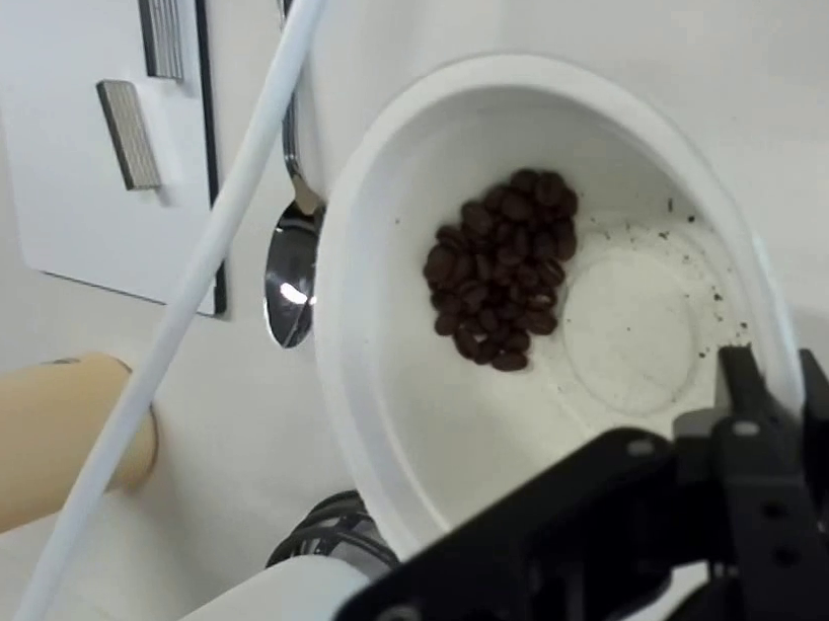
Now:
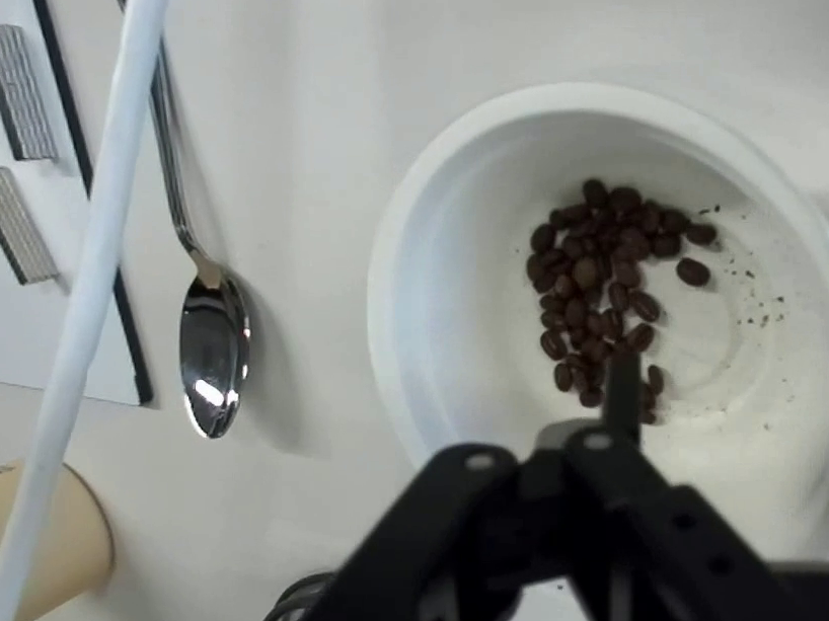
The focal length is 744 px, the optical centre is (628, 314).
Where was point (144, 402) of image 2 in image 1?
[217, 313]
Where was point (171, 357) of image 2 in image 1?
[255, 270]
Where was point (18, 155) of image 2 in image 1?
[151, 72]
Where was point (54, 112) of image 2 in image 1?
[188, 39]
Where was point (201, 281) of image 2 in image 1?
[297, 205]
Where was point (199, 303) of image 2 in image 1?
[292, 223]
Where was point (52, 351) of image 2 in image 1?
[139, 255]
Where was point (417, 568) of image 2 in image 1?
on the gripper
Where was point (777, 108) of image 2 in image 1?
out of view
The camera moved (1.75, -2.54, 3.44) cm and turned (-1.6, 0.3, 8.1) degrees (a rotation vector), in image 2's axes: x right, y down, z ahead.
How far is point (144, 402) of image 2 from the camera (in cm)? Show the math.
Match in image 1: (217, 313)
Lens distortion: small
Corrected for the turn = (217, 313) rotated by (1.6, -0.3, -8.1) degrees = (215, 351)
Disparity in x = 215 - 144 = 71 px
Pixels from centre = 215 - 628 = -413 px
Depth = (focal length * move right - pixels from centre * move ahead) / disparity = (744 * 1.75 - (-413) * 3.44) / 71 = (1302 - (-1420.72)) / 71 = 2722.72 / 71 = 38.3 cm
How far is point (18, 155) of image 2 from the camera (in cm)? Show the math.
Match in image 1: (151, 72)
Lens distortion: small
Corrected for the turn = (151, 72) rotated by (1.6, -0.3, -8.1) degrees = (110, 119)
Disparity in x = 110 - 18 = 92 px
Pixels from centre = 110 - 628 = -518 px
Depth = (focal length * move right - pixels from centre * move ahead) / disparity = (744 * 1.75 - (-518) * 3.44) / 92 = (1302 - (-1781.92)) / 92 = 3083.92 / 92 = 33.5 cm
